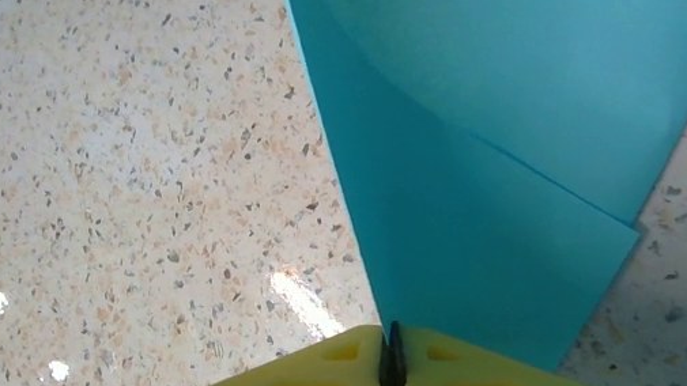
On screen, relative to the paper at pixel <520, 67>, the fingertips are lower.
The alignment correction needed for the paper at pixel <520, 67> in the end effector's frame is 30 millimetres to the right and 36 millimetres up.
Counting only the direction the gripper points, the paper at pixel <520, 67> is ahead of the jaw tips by 51 millimetres.
